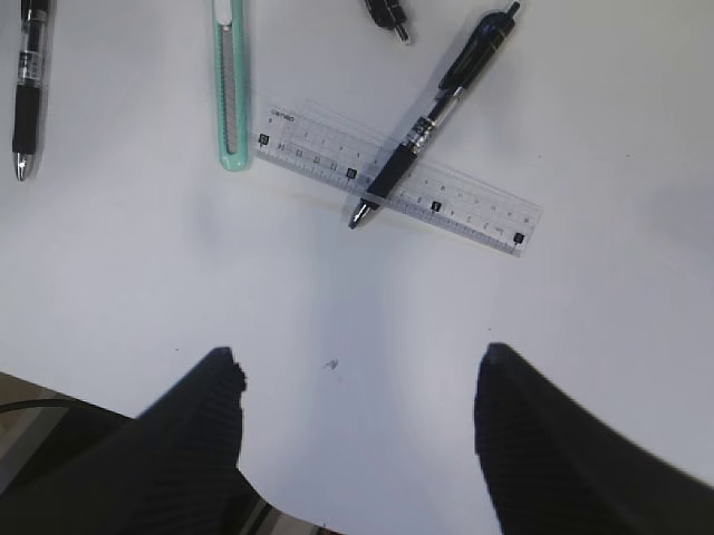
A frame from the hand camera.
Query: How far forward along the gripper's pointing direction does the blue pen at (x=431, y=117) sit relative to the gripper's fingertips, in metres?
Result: 0.197
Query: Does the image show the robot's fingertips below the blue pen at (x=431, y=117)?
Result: yes
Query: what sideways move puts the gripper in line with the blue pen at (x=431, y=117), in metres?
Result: right 0.046
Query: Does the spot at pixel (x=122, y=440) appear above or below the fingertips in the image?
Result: below
